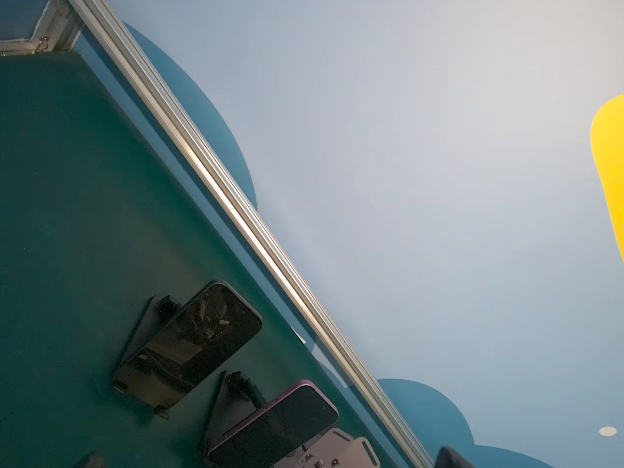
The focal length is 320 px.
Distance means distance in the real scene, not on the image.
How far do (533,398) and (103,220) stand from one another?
755 mm

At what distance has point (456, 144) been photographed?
46.6 centimetres

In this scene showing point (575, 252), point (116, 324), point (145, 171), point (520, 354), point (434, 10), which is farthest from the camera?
point (520, 354)

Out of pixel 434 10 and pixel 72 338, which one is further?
pixel 434 10

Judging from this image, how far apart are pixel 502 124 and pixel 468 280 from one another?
21.2 cm

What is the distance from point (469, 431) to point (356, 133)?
0.603 m

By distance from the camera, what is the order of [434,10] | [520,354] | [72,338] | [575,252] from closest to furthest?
[72,338] < [434,10] < [575,252] < [520,354]

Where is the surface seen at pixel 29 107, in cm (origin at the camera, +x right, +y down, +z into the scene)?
(-32.9, -13.6, 35.6)

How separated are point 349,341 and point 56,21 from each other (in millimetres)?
657

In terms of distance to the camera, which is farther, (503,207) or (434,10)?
(503,207)

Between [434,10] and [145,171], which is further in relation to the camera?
[145,171]

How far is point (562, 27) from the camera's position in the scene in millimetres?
409

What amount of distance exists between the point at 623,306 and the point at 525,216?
0.198 meters

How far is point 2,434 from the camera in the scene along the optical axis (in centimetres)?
20.6

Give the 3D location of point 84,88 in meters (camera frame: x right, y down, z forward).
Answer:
(-0.319, -0.188, 0.440)

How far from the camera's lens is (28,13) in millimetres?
411

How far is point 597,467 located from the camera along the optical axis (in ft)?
2.147

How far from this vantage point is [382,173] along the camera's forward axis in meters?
0.494

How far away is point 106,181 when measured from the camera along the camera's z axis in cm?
40.1

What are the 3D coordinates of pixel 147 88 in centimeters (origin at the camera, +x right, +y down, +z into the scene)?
(-22.6, -18.2, 44.0)

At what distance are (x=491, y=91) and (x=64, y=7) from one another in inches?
21.59

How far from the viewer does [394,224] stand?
52.1 cm

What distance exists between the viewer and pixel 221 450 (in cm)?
32.2
